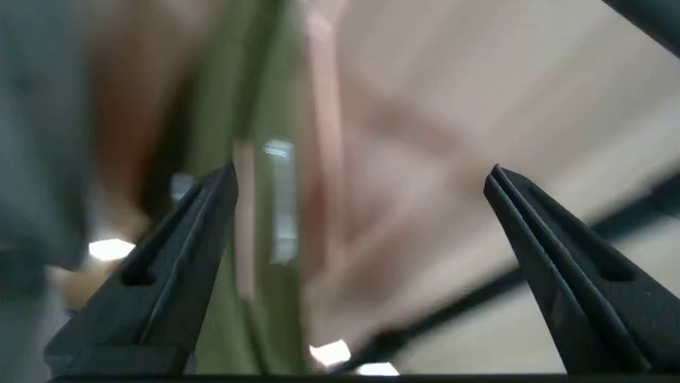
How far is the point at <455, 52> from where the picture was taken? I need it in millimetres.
about 359mm
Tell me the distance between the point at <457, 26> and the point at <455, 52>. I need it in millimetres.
about 28mm
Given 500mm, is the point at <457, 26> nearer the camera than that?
yep
